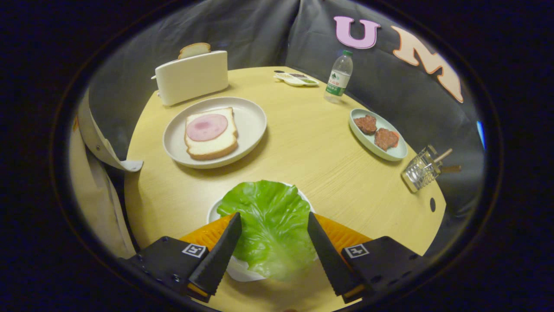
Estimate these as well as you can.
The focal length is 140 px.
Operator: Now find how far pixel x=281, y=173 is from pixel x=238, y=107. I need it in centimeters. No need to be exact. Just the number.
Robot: 21
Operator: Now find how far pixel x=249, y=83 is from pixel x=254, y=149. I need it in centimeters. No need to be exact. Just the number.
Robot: 36
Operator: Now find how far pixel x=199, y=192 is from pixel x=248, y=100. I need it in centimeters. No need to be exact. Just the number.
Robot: 24
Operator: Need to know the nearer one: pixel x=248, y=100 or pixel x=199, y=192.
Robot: pixel x=199, y=192
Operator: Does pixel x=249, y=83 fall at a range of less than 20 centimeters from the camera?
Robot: no
